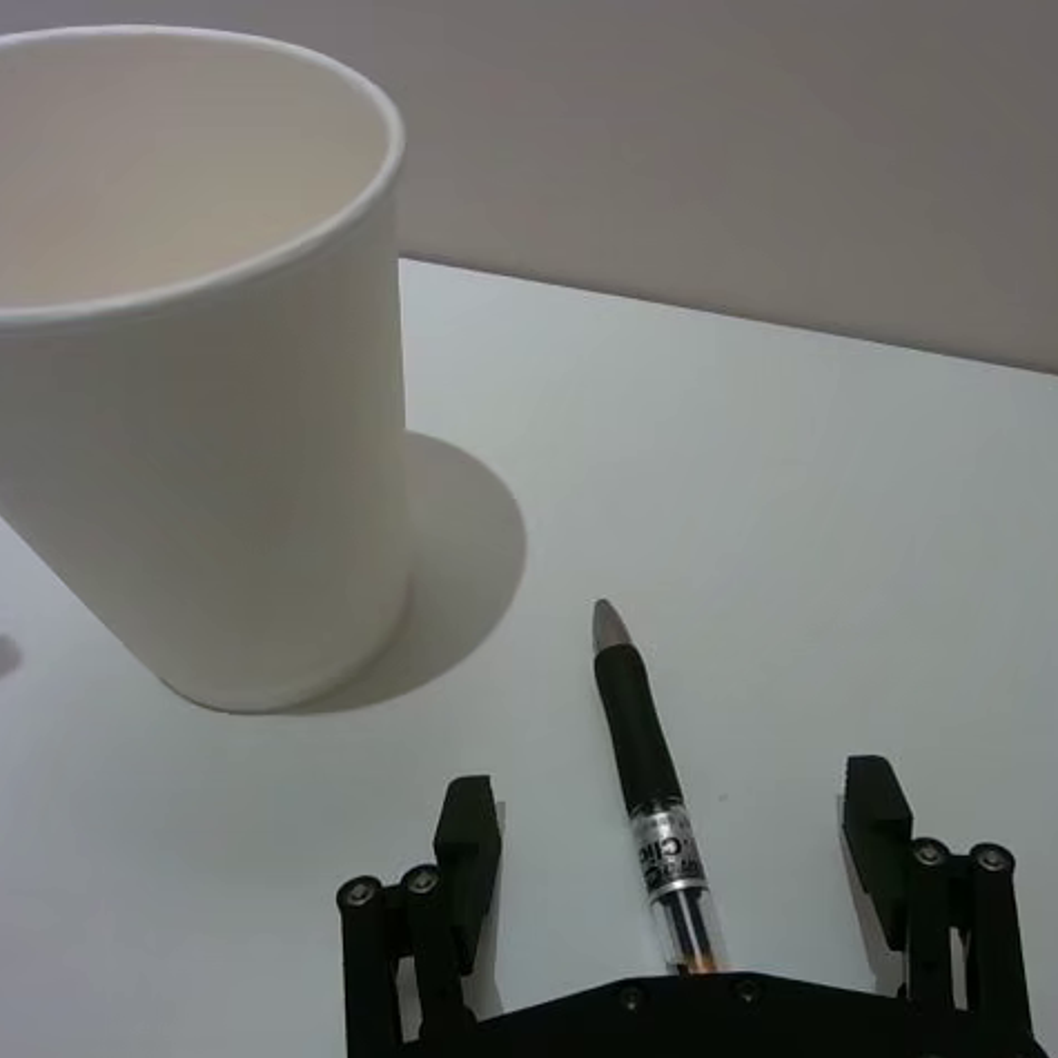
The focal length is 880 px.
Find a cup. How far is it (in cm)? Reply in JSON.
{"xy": [172, 350], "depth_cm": 12.1}
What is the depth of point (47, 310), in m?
0.111
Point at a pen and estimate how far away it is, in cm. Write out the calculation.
Pixel: (667, 847)
Edges: (624, 794), (678, 780)
Size in pixels = sqrt((678 - 624)^2 + (794 - 780)^2) = 56 px
Actual size ≈ 1.2 cm
Depth = focal length * actual size / size in pixels = 880 * 1.2 / 56 = 18.9 cm
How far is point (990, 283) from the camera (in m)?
0.291
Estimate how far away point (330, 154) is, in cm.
16.8
